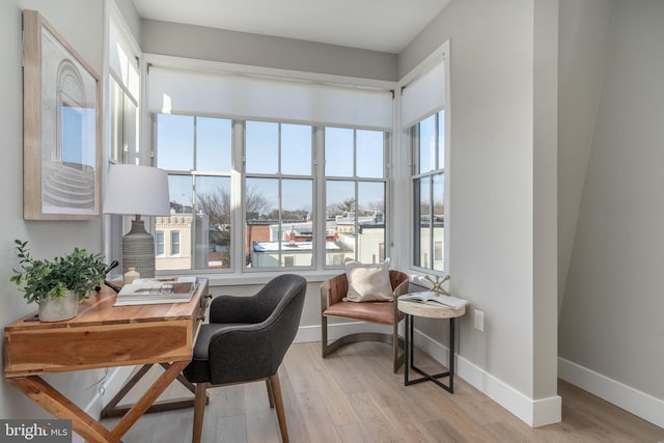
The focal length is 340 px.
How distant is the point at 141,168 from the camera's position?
192 cm

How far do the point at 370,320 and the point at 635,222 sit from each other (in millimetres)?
1872

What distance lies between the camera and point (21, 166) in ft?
4.36

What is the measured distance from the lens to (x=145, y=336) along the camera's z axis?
1304mm

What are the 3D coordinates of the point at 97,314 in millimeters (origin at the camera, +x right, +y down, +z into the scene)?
(-927, 368, 1351)

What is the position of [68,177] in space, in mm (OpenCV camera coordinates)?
(-1252, -207, 1630)

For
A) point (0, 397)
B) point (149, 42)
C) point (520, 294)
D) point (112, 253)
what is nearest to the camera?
point (0, 397)

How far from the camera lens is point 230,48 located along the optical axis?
3.13 metres

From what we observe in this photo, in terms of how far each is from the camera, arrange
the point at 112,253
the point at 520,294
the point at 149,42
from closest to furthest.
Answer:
the point at 520,294
the point at 112,253
the point at 149,42

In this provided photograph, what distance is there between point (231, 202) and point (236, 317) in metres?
1.30

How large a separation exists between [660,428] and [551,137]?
5.77ft

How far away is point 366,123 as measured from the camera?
3551 mm

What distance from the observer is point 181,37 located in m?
3.02

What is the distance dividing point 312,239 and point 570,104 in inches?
92.8

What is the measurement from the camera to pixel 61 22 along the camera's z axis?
5.34ft

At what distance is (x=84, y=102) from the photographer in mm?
1799

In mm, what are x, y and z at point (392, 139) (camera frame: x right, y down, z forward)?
(644, -869, 3631)

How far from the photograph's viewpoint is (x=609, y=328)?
229cm

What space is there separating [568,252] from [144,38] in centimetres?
385

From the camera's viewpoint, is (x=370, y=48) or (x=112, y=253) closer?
(x=112, y=253)

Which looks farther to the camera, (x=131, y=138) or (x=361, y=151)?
(x=361, y=151)

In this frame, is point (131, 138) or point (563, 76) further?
point (131, 138)

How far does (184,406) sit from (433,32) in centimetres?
344
